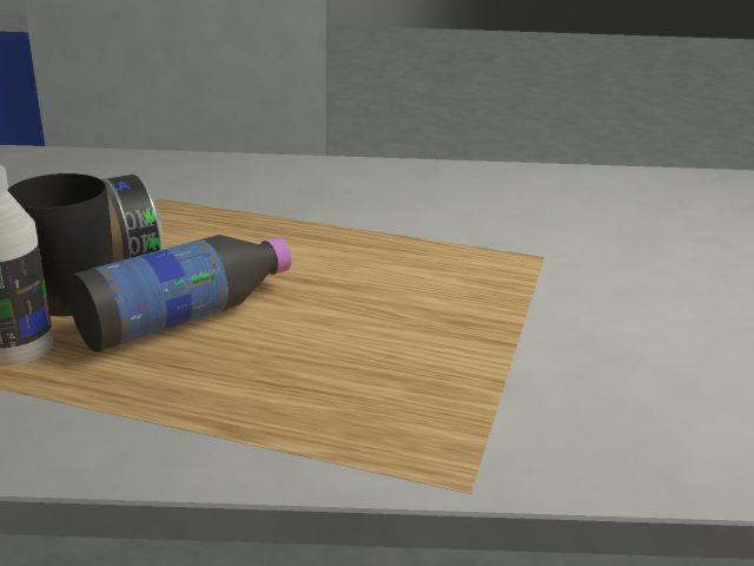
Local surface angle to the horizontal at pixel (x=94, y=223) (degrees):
89
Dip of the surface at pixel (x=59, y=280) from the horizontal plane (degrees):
86
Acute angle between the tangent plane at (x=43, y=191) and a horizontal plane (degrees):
90
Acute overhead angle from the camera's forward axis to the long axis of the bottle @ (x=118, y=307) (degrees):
49
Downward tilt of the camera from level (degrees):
27
